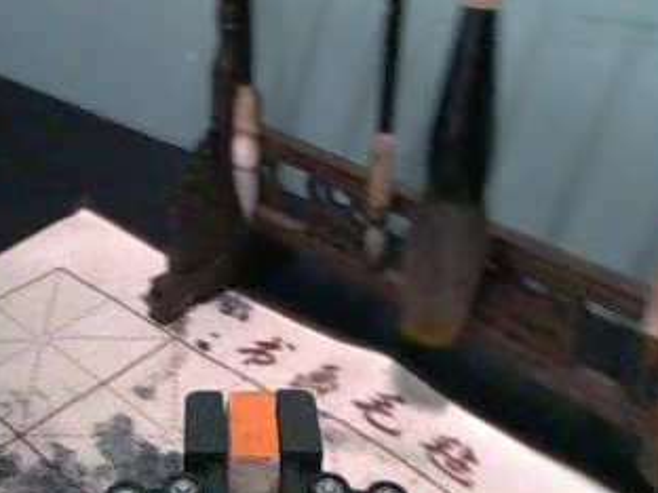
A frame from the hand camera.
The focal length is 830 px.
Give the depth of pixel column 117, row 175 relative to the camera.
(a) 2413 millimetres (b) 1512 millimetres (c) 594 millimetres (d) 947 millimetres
(c) 594 millimetres
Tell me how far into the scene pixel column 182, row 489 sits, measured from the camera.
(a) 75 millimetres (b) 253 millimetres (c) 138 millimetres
(c) 138 millimetres
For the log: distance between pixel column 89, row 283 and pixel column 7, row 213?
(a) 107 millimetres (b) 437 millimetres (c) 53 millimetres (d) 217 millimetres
(a) 107 millimetres
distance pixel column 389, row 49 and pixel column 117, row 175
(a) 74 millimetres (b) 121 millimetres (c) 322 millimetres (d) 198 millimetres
(c) 322 millimetres
